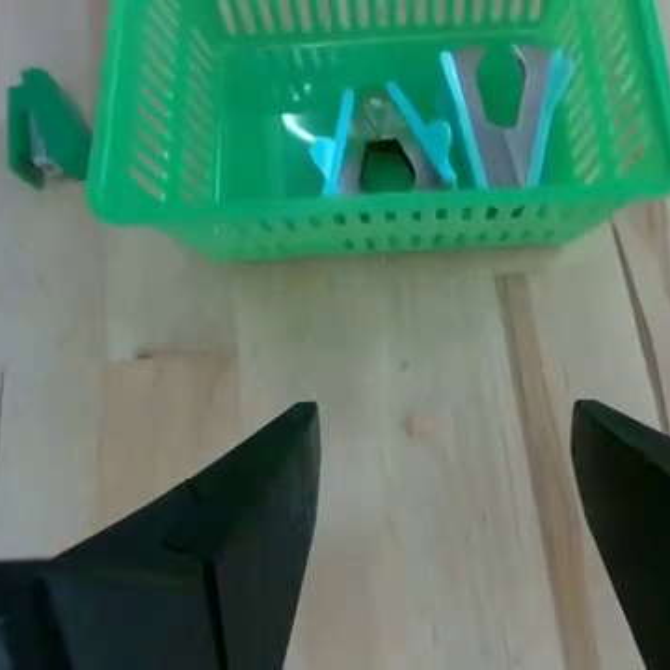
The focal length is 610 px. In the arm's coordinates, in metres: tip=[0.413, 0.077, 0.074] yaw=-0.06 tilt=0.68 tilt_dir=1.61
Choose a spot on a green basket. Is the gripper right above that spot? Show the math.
Green basket: pixel (229, 71)
Spot straight below the gripper: (458, 477)
Gap right in the image ≈ -0.082 m
Gap up in the image ≈ 0.146 m
Image right, in the arm's axes = (cos(yaw), sin(yaw)) = (cos(-0.06), sin(-0.06)) = (0.998, -0.060)
Image up, in the arm's axes = (-sin(yaw), cos(yaw)) = (0.060, 0.998)
Move = gap right · image right + gap up · image up = -0.082 · (0.998, -0.060) + 0.146 · (0.060, 0.998) = (-0.073, 0.151) m
New position = tip + move = (0.413, 0.077) + (-0.073, 0.151) = (0.340, 0.228) m
Length of the move = √((-0.073)² + 0.151²) = 0.168 m
Lined up (within 0.02 m)? 0.168 ≥ 0.02, so no
